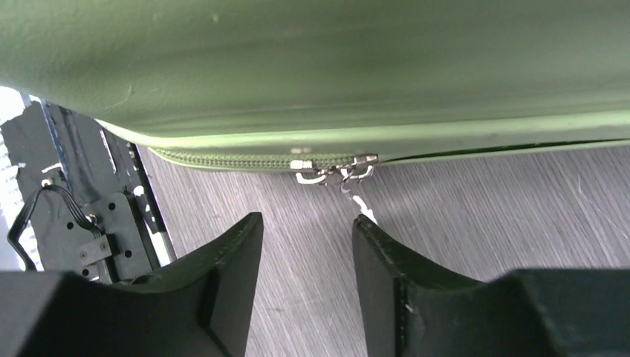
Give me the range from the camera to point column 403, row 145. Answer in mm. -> Roughly 93 mm.
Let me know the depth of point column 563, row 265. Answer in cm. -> Around 21.6 cm.
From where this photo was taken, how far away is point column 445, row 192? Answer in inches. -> 9.0 in or so.
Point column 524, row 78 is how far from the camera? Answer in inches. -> It's 2.5 in away.
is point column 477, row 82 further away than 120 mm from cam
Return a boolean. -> False
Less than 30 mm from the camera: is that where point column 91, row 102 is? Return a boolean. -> False
